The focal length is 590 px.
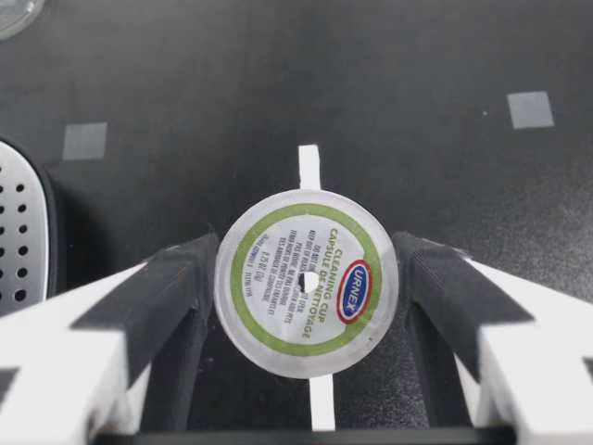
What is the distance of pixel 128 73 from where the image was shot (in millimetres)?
295

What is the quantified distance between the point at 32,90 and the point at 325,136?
0.15 meters

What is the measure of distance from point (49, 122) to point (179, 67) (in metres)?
0.07

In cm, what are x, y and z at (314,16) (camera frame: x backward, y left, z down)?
(-30.1, 0.0, -10.3)

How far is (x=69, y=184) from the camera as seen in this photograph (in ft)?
0.91

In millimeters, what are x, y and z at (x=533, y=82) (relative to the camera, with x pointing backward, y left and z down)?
(-283, -105, -66)

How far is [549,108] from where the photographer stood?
27.9cm

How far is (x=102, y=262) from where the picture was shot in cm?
26.5

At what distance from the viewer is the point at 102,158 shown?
281 millimetres

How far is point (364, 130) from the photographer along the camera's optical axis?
0.919ft

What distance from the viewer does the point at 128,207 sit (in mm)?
273

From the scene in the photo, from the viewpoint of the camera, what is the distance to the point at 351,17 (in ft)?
0.98

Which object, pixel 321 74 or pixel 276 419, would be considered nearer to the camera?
pixel 276 419

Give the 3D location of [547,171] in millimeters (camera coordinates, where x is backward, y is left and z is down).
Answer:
(-269, -106, -22)

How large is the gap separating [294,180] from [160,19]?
115mm

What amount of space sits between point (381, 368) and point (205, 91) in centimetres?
15.6

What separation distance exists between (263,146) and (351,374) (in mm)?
112

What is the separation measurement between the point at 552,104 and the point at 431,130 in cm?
5.9

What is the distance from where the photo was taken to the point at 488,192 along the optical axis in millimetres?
268
